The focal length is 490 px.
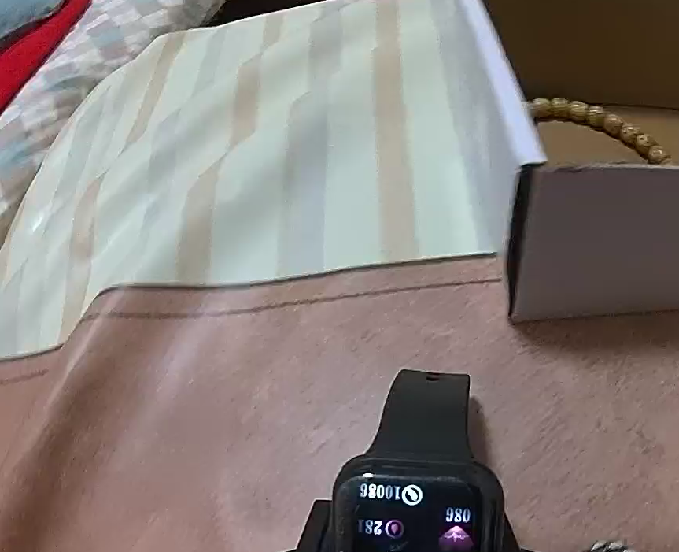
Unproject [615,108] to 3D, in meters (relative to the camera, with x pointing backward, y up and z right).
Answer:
(-0.197, 0.089, 0.127)

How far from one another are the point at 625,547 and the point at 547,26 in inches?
7.76

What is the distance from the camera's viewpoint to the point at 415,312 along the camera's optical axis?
0.160 metres

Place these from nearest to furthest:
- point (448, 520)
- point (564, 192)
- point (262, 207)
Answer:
1. point (448, 520)
2. point (564, 192)
3. point (262, 207)

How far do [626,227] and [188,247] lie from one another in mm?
157

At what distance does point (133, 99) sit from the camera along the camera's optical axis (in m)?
0.299

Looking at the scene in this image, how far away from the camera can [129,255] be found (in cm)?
20.1

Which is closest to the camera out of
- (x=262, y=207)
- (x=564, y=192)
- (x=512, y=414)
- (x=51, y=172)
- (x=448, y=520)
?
(x=448, y=520)

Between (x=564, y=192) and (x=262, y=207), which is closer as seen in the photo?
(x=564, y=192)

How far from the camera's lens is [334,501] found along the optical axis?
0.083m

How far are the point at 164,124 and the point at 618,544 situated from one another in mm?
291

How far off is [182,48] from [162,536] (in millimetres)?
331

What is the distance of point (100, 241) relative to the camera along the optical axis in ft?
0.714

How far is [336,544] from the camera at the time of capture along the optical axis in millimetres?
79

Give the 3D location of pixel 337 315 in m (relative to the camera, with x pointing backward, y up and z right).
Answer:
(-0.166, -0.013, -0.001)

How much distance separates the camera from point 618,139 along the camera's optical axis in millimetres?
185

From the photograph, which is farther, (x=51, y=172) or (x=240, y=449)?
(x=51, y=172)

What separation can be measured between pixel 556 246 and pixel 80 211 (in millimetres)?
234

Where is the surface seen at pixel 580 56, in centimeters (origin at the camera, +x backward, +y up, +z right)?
(-18.1, 10.4, 10.0)

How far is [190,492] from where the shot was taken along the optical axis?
14.2 cm

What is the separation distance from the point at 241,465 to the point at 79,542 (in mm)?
73

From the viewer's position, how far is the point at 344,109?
22.6 cm

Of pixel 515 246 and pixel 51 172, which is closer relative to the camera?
pixel 515 246
